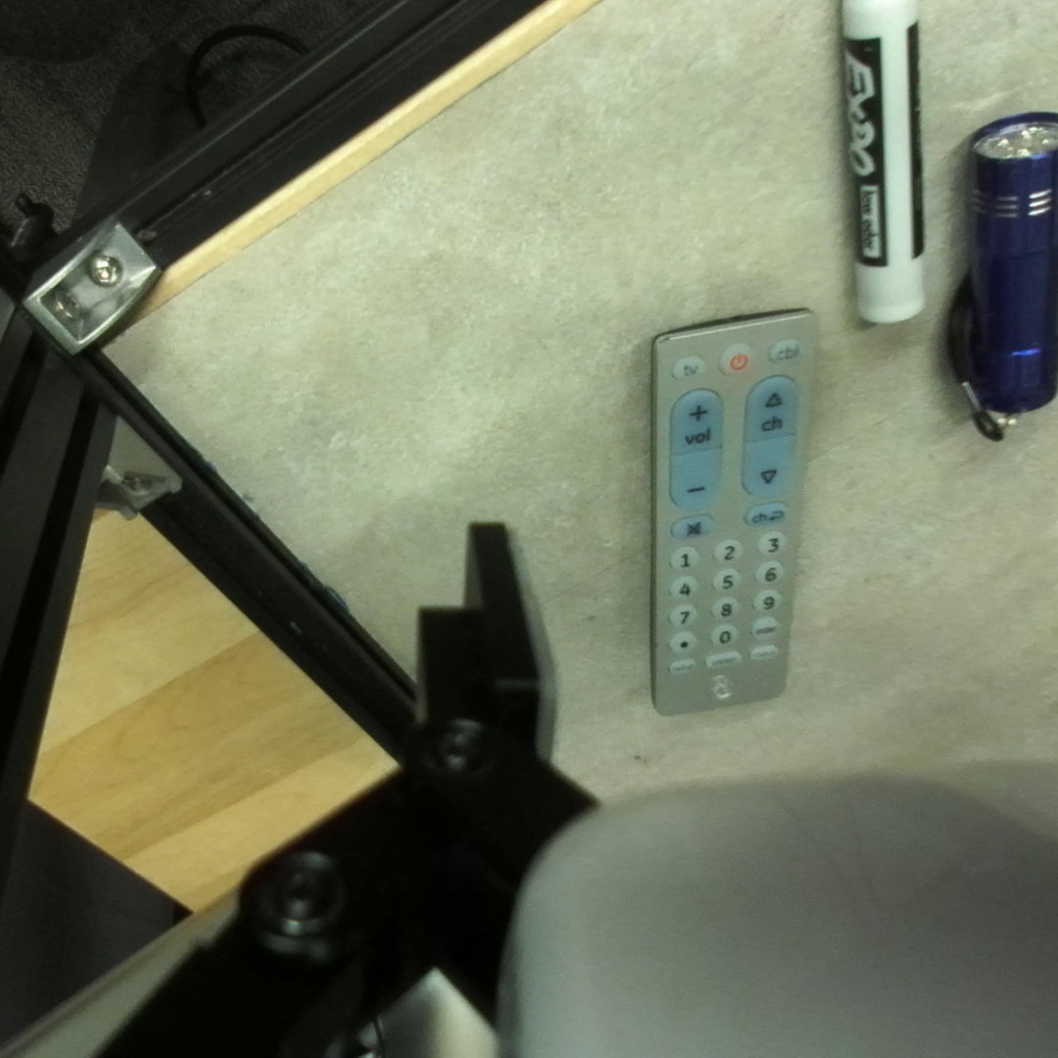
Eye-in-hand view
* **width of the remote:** 1.9 inches
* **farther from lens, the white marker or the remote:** the remote
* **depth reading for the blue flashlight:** 12.0 inches
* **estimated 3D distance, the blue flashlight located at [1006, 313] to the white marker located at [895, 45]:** 3.6 inches
